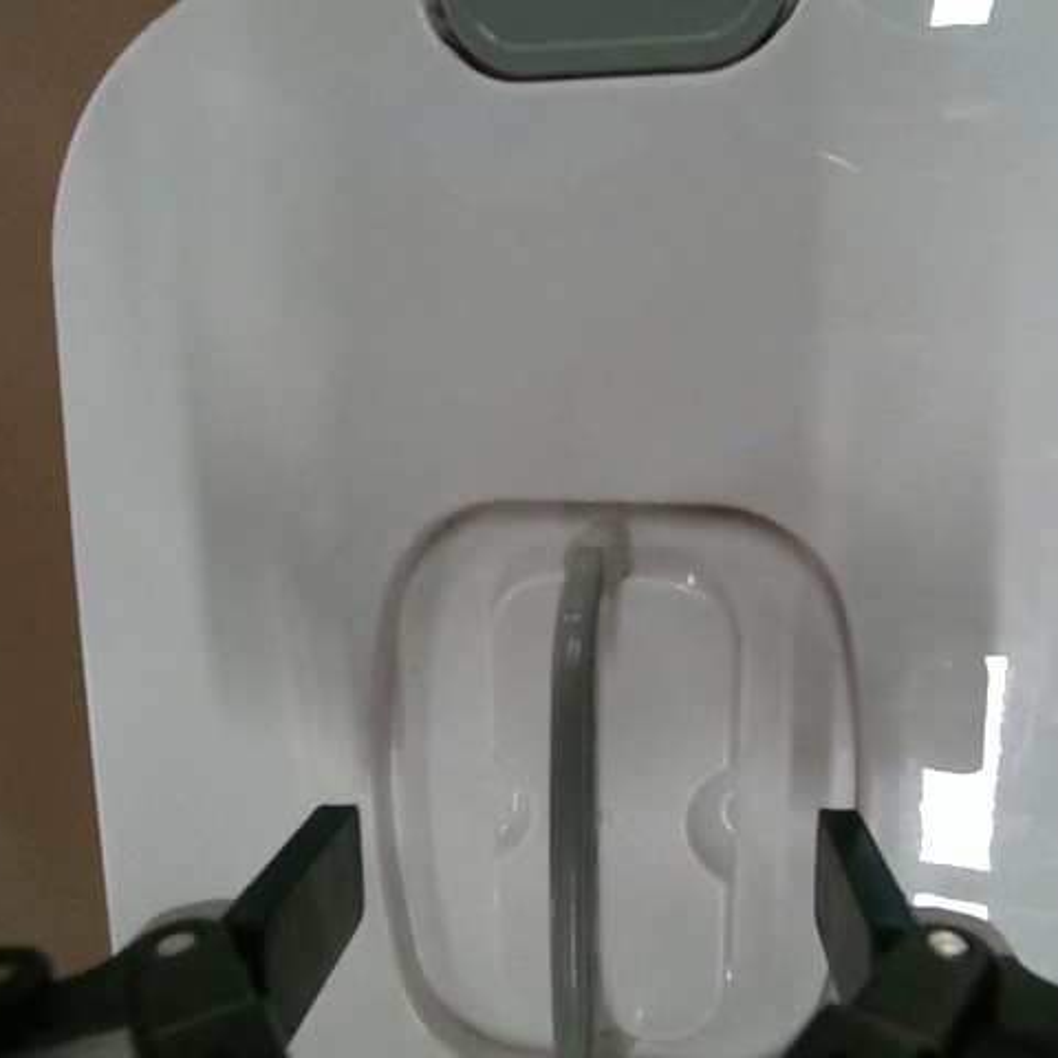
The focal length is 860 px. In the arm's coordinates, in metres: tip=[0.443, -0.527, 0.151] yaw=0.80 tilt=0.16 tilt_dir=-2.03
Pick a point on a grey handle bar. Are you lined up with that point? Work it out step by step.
Grey handle bar: pixel (574, 752)
Spot straight below the gripper: (596, 842)
Error right in the image: about -0.004 m
Error up in the image: about 0.020 m
Image right, in the arm's axes = (cos(yaw), sin(yaw)) = (cos(0.80), sin(0.80)) = (0.697, 0.717)
Image up, in the arm's axes = (-sin(yaw), cos(yaw)) = (-0.717, 0.697)
Move = error right * image right + error up * image up = -0.004 * (0.697, 0.717) + 0.020 * (-0.717, 0.697) = (-0.017, 0.011) m
Target = tip + move = (0.443, -0.527) + (-0.017, 0.011) = (0.426, -0.516) m
Distance to move = sqrt((-0.017)^2 + 0.011^2) = 0.02025 m
Lined up (within 0.02 m)? 0.02025 >= 0.02, so no
